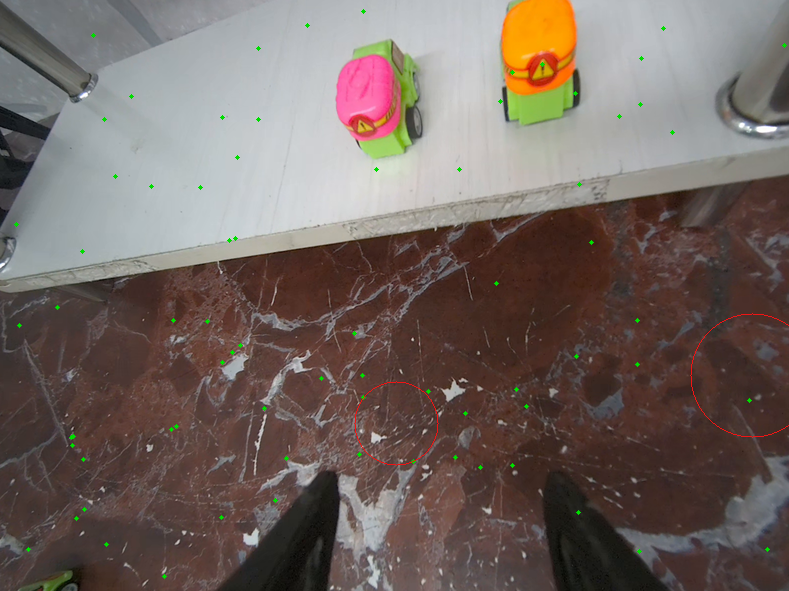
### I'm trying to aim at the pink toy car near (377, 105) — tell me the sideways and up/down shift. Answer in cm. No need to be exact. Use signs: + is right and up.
-2, +9

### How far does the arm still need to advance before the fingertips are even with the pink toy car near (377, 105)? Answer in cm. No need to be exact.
9

